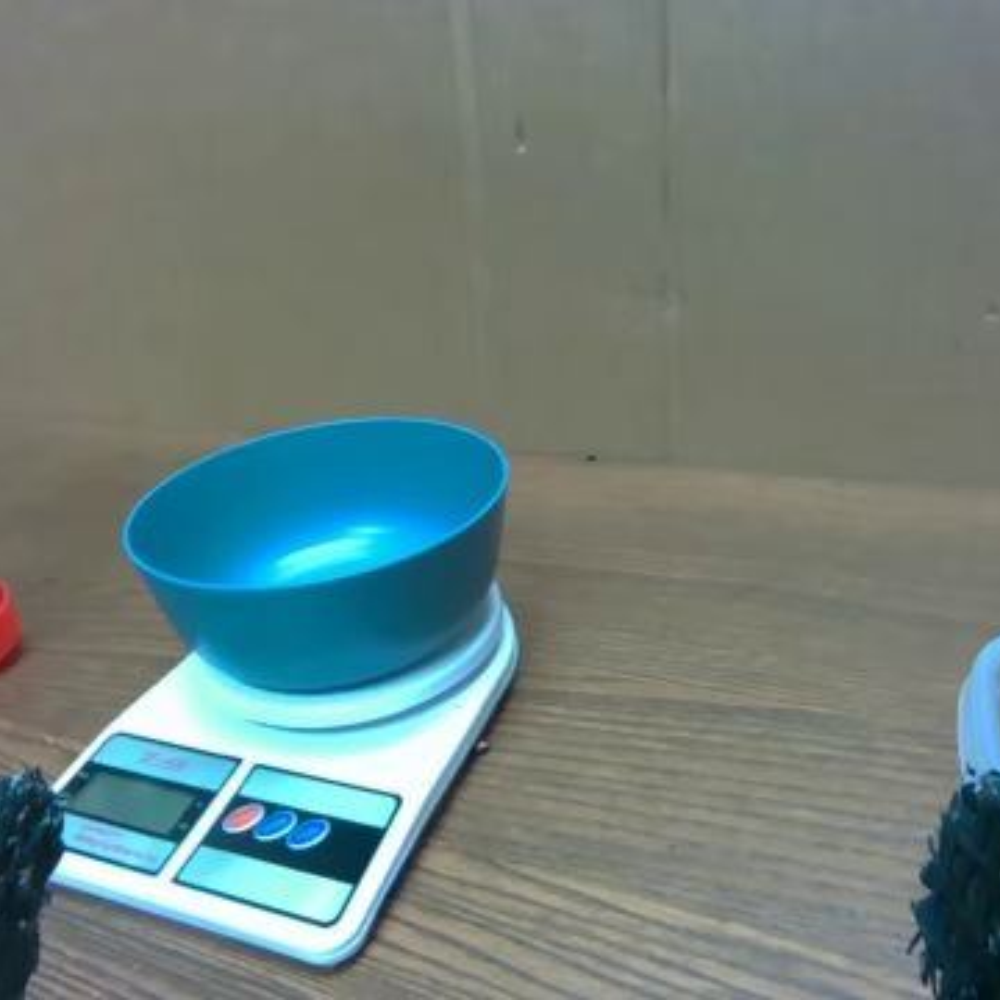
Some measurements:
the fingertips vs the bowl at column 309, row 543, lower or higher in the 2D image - Lower.
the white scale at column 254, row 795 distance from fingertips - 28 cm.
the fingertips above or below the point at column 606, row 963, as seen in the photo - Above.
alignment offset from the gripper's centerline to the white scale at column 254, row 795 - Left 10 cm / down 18 cm.
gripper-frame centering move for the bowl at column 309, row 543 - Left 10 cm / down 15 cm.
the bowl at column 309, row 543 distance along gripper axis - 34 cm.
